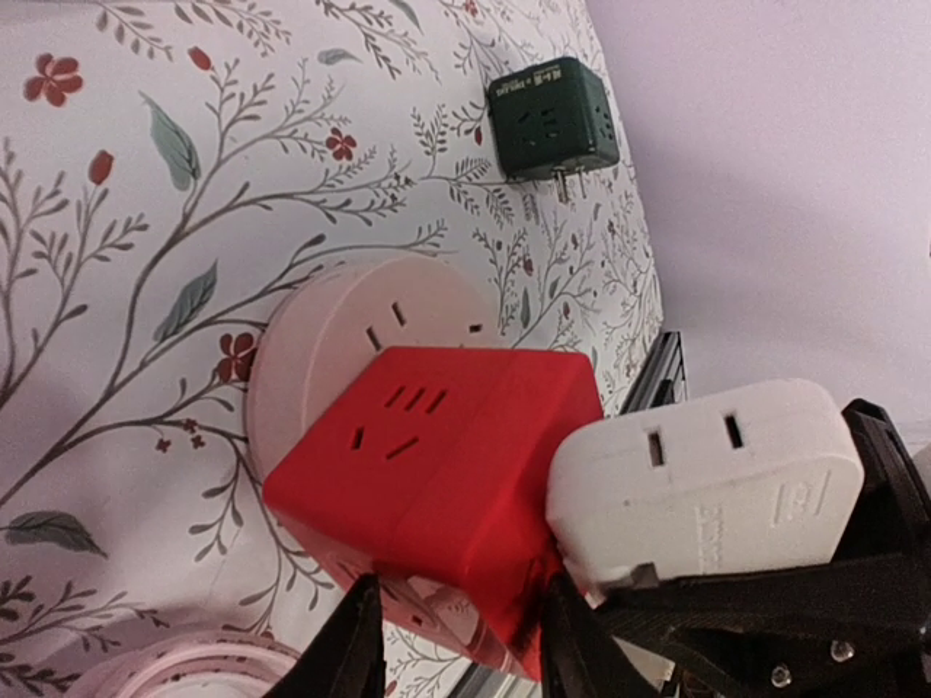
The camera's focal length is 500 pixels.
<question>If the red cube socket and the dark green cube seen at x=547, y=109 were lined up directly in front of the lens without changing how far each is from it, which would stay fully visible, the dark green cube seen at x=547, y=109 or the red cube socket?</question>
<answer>the red cube socket</answer>
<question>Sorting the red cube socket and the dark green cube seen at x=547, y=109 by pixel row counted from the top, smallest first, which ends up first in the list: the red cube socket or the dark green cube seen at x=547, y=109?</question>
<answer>the dark green cube</answer>
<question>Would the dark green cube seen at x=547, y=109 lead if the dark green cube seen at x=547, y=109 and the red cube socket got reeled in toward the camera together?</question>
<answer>no</answer>
